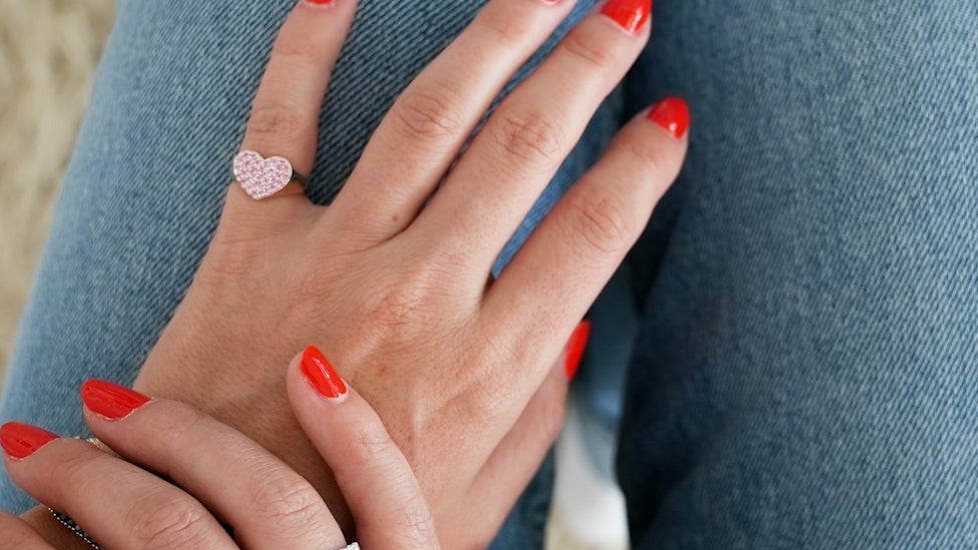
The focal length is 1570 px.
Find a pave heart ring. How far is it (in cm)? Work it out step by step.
Pixel: (264, 173)
Opposite edges: (233, 168), (306, 181)
Span in pixels = √((306 - 233)² + (181 - 168)²) = 74 px
Real span ≈ 1.7 cm
Depth = focal length × real span / span in pixels = 1570 × 1.7 / 74 = 36.1 cm
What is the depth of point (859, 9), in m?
0.375
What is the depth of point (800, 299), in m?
0.372
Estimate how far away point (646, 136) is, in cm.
37.3
